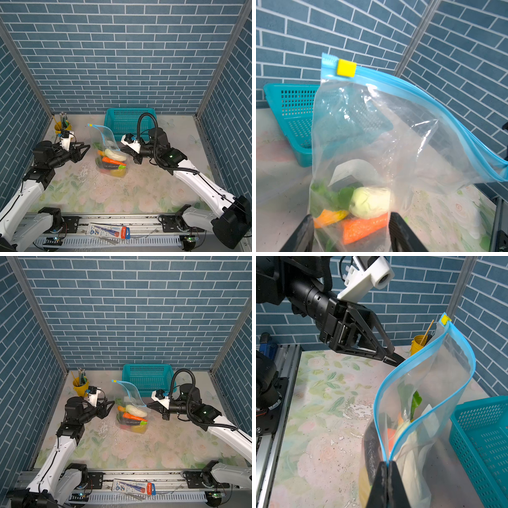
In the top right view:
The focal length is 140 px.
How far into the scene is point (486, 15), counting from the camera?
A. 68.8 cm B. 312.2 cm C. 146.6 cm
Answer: A. 68.8 cm
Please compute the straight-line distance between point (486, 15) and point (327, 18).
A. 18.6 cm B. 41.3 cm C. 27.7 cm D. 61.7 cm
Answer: D. 61.7 cm
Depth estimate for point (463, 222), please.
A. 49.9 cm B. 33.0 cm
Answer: A. 49.9 cm
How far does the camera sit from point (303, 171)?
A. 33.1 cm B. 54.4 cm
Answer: A. 33.1 cm
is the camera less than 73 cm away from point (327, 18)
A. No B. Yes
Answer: B. Yes
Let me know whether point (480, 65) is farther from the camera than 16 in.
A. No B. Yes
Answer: B. Yes
